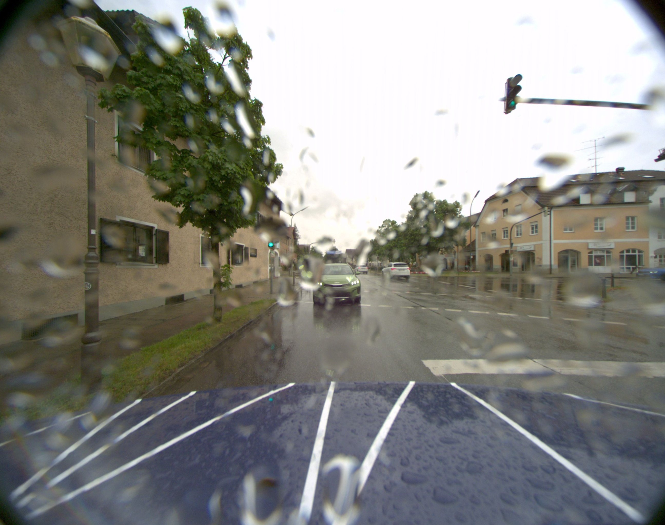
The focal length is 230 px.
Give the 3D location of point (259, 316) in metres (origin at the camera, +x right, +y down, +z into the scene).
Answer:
(-2.24, 1.53, 7.02)

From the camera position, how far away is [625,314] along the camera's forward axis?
7683 millimetres

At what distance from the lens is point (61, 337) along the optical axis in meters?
5.14

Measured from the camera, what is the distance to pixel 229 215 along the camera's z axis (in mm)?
4765

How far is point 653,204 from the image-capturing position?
1021 inches

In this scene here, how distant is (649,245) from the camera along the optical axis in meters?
26.0

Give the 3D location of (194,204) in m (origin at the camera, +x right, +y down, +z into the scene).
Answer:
(-2.51, -1.08, 4.20)

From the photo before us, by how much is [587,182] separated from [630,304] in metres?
32.1

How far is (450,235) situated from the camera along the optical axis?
3609cm

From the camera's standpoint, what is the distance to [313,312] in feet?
26.1

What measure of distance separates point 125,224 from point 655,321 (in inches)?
613

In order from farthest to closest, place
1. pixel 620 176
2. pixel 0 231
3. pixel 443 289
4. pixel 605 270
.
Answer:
1. pixel 620 176
2. pixel 605 270
3. pixel 443 289
4. pixel 0 231

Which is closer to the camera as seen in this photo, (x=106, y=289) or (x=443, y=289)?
(x=106, y=289)

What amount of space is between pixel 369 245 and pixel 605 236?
54175 millimetres

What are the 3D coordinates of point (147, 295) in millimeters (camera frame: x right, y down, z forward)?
(-5818, 963, 7297)

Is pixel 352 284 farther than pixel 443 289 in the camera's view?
No

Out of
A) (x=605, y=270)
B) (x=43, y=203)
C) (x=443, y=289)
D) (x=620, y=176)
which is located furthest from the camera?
(x=620, y=176)

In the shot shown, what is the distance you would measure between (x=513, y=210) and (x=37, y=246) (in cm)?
4229

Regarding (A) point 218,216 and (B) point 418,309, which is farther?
(B) point 418,309

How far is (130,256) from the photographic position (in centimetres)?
697

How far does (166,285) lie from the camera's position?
8.22 m

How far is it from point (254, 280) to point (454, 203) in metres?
34.1

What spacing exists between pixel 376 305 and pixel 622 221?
36344mm
